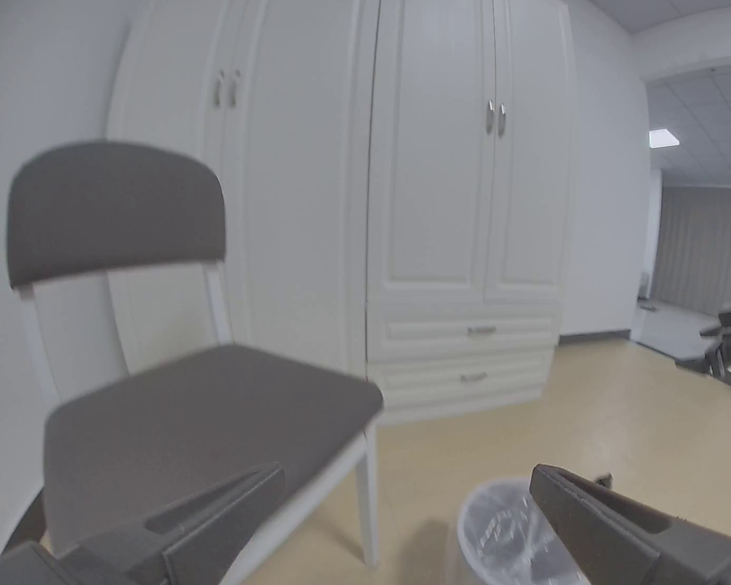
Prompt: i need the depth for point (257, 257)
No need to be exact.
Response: It's about 29 inches away.

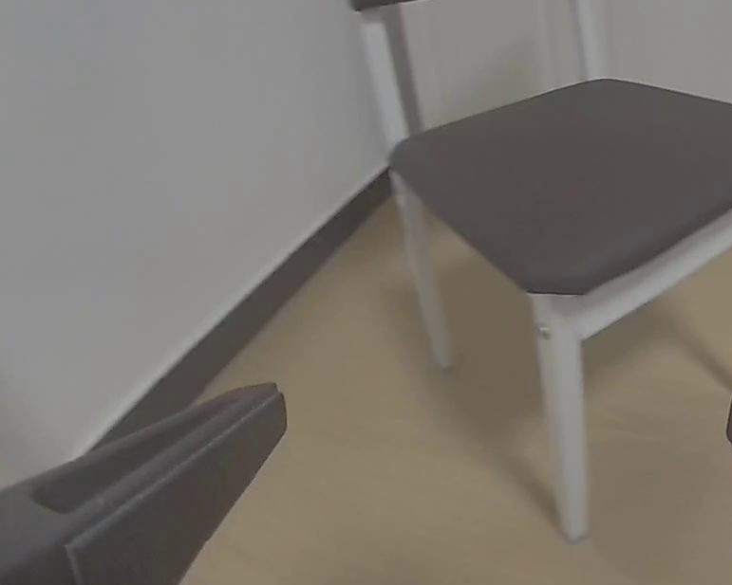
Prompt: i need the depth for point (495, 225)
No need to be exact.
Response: It's about 15 inches away.

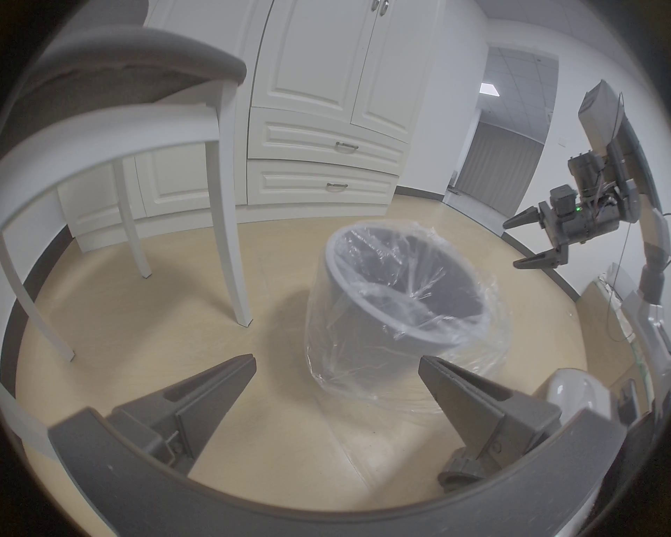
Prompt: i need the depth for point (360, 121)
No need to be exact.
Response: It's about 25 inches away.

